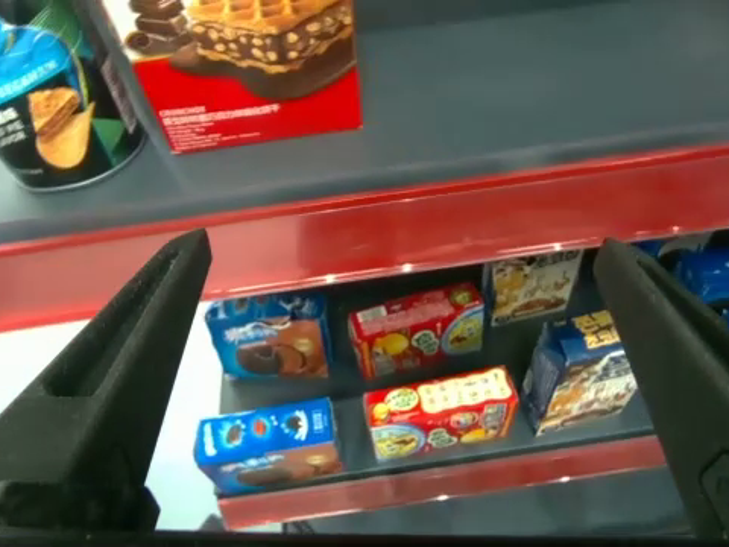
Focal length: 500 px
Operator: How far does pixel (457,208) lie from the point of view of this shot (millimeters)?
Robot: It's about 218 mm away.
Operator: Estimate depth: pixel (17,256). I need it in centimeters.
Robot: About 21 cm.
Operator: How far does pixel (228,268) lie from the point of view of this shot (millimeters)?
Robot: Close to 221 mm.
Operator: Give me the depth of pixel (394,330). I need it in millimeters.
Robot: Approximately 532 mm.
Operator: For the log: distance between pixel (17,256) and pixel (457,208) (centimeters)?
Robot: Somewhere around 19 cm.
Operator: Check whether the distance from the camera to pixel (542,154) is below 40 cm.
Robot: yes
